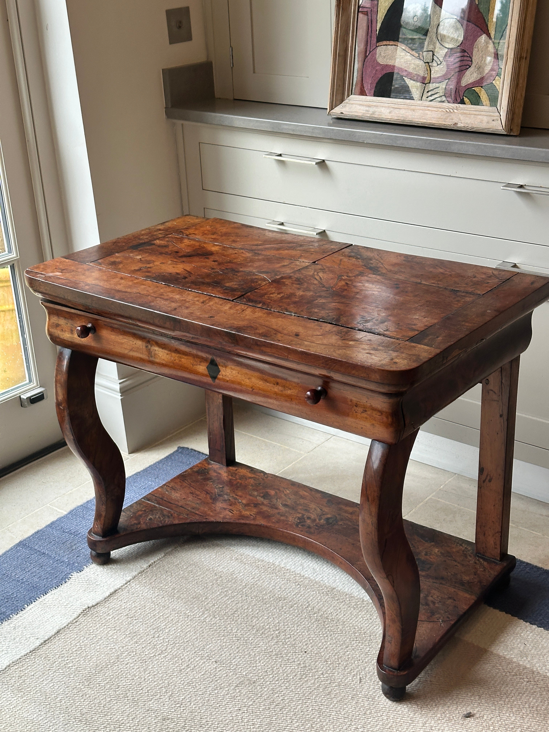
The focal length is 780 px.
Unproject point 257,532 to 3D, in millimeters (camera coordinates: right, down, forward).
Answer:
(-46, 451, 2119)

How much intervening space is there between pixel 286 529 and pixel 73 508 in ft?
2.37

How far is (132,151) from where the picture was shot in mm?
2535

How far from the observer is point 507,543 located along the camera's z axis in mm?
1982

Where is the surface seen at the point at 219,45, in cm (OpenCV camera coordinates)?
(-19, -113, 273)

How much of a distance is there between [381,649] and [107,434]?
34.5 inches

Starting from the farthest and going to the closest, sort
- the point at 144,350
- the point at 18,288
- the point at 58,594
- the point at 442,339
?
the point at 18,288
the point at 58,594
the point at 144,350
the point at 442,339

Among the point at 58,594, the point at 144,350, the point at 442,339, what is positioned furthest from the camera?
the point at 58,594

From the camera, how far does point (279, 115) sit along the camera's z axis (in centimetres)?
248

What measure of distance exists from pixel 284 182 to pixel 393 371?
4.46 feet

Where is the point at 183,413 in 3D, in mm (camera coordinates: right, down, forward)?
(-337, 177, 2885)

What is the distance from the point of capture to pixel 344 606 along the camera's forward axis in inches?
76.9

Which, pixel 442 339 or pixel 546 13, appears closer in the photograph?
pixel 442 339

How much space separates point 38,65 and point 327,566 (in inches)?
66.5

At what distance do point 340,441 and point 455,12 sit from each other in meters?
1.39

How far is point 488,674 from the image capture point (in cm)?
173

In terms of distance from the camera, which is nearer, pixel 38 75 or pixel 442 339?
pixel 442 339

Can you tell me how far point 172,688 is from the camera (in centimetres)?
171

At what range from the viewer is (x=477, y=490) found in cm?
200

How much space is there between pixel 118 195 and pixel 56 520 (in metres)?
1.04

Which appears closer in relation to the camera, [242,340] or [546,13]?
[242,340]

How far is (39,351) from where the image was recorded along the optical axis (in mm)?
2629

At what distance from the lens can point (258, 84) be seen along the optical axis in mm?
2711
